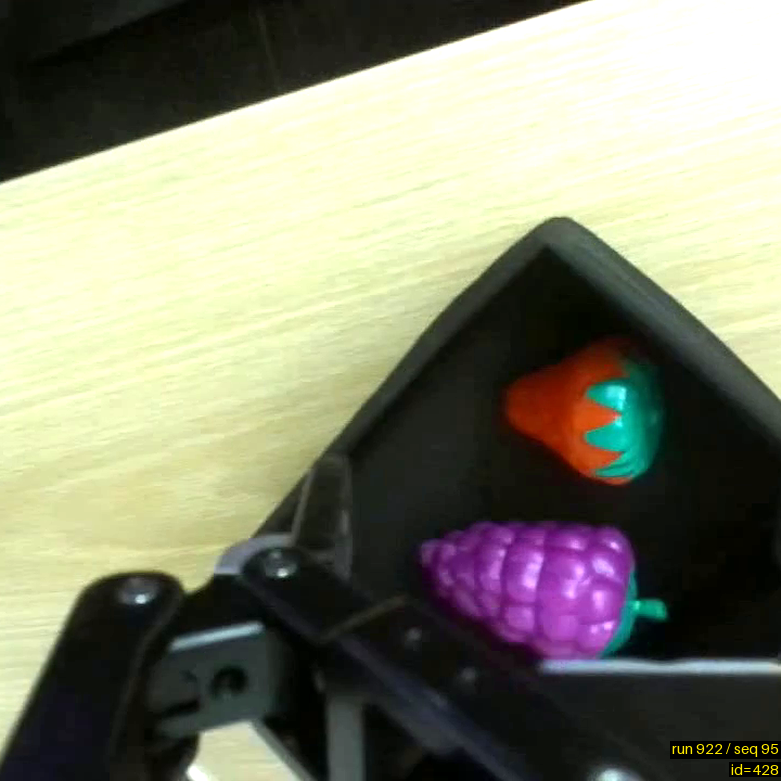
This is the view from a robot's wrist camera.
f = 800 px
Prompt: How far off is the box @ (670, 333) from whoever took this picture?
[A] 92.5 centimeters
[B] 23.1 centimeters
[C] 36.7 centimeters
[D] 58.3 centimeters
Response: [B] 23.1 centimeters

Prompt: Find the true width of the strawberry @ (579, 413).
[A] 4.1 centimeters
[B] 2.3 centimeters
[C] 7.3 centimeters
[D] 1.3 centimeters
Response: [A] 4.1 centimeters

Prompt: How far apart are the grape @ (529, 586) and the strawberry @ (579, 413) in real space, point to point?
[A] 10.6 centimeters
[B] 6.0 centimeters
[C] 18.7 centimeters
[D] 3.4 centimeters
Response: [B] 6.0 centimeters

